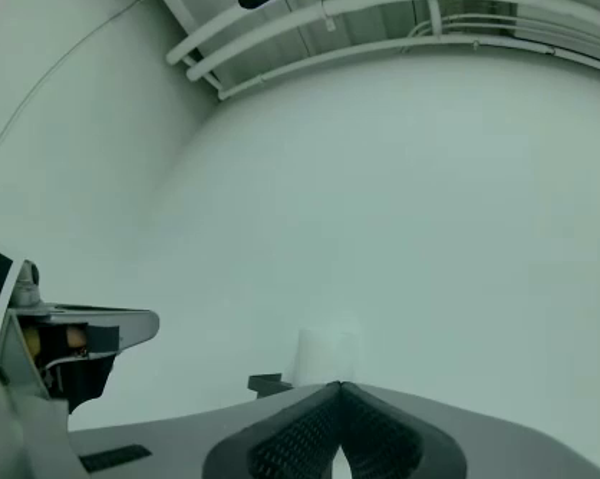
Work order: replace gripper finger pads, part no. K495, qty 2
- Between the spot located at (x=267, y=386) and the point at (x=195, y=115), what's the distance?
- It's about 1576 mm.
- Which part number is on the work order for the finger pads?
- K495
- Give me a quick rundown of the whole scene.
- Wide-angle view of a mostly blank, pale wall with a green tint, with pipes near the ceiling at the top. The gripper's dark textured fingers are at the bottom, with a grey mechanical part at the left. A faint pale object sits just behind the fingers, hard to make out against the background.
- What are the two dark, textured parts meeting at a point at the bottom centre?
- gripper fingers
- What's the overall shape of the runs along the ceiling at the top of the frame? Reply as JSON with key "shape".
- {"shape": "long, thin tubes that look curved"}
- Depth check: is the point at (x=424, y=129) in front of the spot located at (x=267, y=386) from the camera's point of view? Write 1 for yes and 0 for no.
- 0
